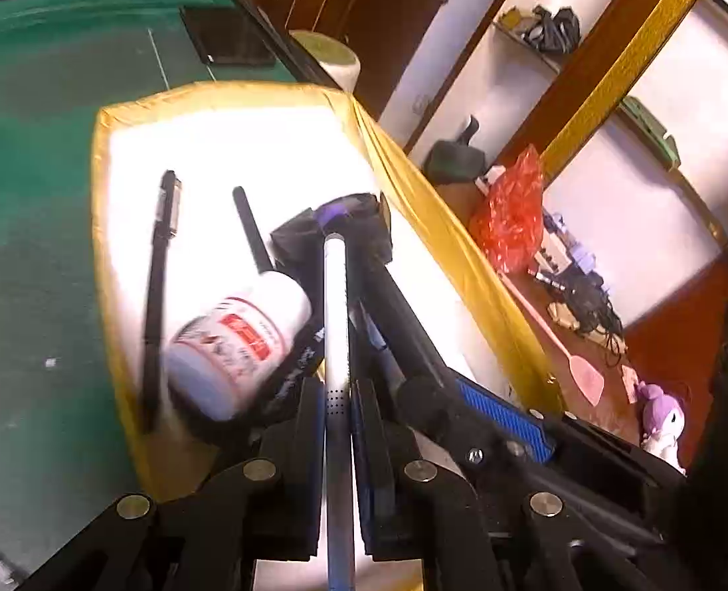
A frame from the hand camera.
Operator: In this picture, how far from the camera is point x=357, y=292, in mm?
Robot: 175 mm
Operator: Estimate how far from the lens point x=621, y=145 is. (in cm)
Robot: 93.2 cm
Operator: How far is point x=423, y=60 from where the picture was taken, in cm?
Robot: 142.9 cm
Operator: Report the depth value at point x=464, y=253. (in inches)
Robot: 9.3 in
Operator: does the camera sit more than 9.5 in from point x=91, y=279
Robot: no
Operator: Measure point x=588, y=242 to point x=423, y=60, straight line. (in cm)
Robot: 95.0 cm
